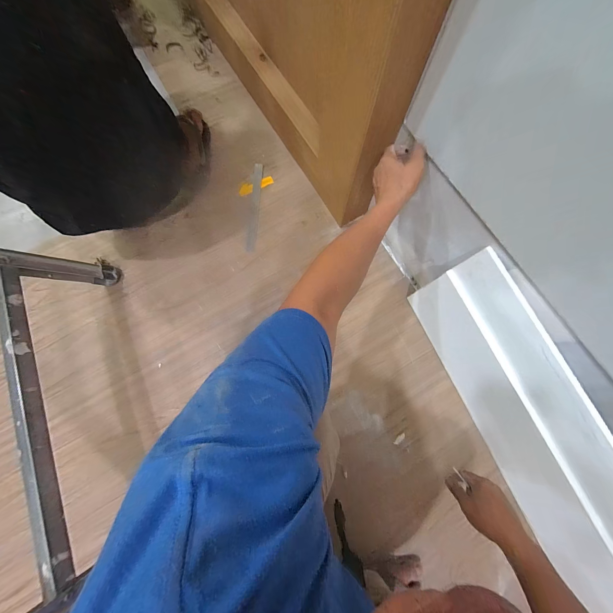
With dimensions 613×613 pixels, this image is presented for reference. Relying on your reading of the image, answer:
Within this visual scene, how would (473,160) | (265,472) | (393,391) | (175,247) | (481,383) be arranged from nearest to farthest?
(265,472), (473,160), (481,383), (393,391), (175,247)

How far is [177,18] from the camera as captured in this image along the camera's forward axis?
933mm

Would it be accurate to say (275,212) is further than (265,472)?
Yes

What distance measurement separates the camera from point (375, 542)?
572 mm

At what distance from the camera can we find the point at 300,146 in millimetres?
719

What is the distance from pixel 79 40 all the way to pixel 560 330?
98.9 cm

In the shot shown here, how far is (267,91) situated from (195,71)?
354 mm

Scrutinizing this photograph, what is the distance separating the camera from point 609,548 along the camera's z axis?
1.460 feet

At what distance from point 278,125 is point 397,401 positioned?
856 mm

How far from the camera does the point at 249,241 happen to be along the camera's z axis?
2.473 ft

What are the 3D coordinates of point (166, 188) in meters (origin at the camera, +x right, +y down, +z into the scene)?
(-0.383, -0.323, 0.715)

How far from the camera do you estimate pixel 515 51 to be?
0.300 metres

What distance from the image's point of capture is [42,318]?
0.679m

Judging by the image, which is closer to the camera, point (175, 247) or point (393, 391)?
point (393, 391)

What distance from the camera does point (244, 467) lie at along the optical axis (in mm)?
170

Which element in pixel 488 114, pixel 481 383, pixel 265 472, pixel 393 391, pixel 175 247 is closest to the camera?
pixel 265 472

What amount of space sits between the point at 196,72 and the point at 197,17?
24.3cm

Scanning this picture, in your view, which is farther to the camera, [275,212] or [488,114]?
[275,212]

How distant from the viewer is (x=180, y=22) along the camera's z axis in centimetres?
92.9

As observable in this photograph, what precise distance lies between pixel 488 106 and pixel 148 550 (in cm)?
55.6

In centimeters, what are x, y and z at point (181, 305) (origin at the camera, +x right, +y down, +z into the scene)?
(-33.3, -0.2, 69.3)

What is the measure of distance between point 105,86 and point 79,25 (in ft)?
0.284

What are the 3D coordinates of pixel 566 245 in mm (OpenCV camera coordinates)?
(350, -81, 350)
